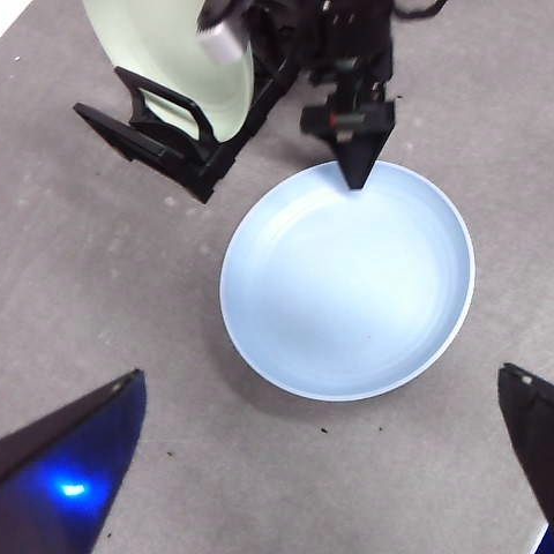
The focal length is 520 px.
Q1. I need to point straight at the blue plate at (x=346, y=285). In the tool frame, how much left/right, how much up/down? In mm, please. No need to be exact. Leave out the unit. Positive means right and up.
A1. (18, -81)

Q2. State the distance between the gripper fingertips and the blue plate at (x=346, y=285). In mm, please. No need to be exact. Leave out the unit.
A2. 289

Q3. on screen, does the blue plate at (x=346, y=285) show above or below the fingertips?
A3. above

